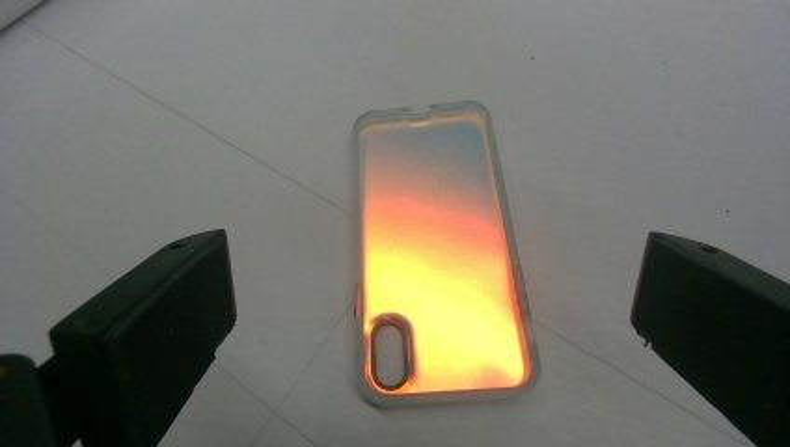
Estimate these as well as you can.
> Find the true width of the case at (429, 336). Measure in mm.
73 millimeters
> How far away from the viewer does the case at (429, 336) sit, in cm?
17.9 centimeters
